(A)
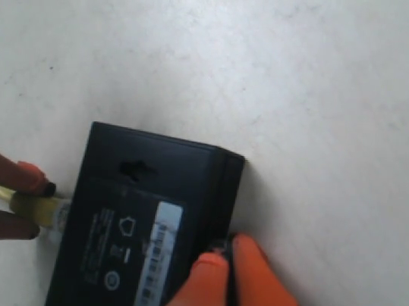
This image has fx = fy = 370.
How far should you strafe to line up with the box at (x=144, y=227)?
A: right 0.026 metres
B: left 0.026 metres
B: left 0.026 metres
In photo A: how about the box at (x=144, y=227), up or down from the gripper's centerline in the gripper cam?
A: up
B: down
A: up
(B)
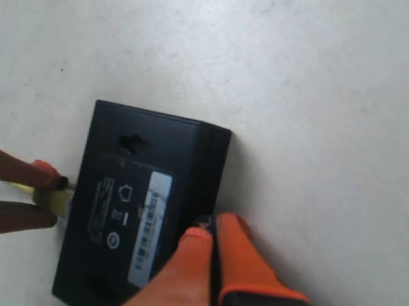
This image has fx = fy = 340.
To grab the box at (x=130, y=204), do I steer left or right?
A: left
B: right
A: left
